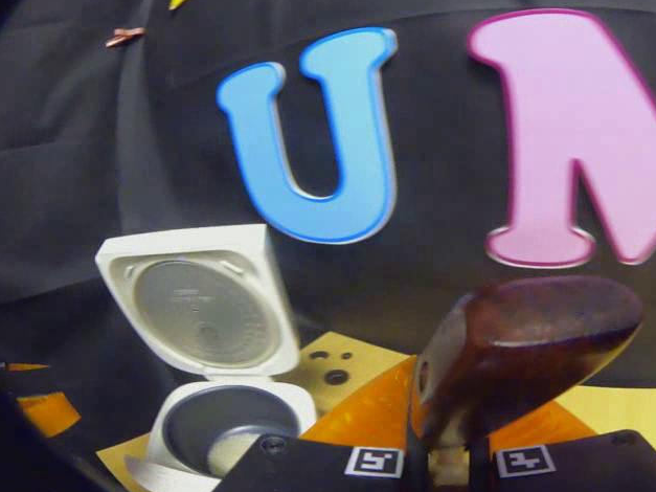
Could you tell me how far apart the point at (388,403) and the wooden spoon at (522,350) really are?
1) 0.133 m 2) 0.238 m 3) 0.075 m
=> 3
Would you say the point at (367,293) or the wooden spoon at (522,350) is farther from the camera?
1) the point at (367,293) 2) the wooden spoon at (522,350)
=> 1
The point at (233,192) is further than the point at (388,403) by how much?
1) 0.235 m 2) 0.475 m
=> 2
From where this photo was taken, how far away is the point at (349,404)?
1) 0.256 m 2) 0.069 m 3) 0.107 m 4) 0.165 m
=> 3
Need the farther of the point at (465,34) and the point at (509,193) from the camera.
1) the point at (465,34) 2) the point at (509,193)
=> 2
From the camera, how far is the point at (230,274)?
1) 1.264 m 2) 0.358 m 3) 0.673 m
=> 2
